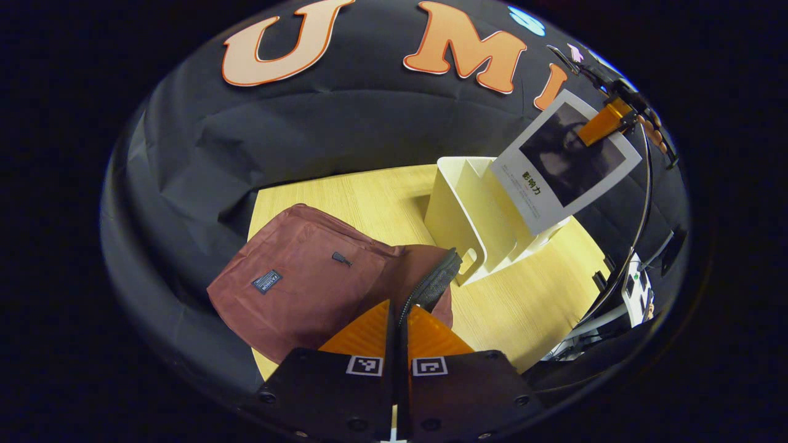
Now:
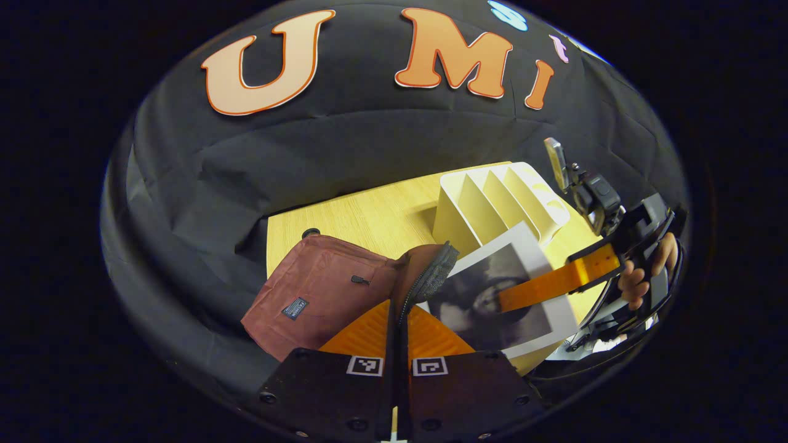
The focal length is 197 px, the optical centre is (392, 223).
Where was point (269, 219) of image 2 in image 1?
[259, 192]
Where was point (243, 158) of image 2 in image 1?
[242, 126]
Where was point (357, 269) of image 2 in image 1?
[339, 246]
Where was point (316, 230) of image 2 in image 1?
[304, 204]
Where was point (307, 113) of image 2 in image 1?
[312, 87]
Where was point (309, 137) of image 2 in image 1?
[311, 110]
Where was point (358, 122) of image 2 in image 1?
[361, 100]
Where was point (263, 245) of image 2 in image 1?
[249, 217]
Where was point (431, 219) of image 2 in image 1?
[425, 205]
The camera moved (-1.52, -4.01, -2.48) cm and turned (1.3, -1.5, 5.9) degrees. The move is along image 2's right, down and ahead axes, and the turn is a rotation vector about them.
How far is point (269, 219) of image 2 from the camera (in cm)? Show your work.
Same point in image 1: (259, 192)
Lens distortion: too large to triangulate
Depth ≈ 59.1 cm
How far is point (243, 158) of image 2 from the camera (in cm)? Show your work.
Same point in image 1: (242, 126)
Lens distortion: too large to triangulate
Depth ≈ 36.3 cm
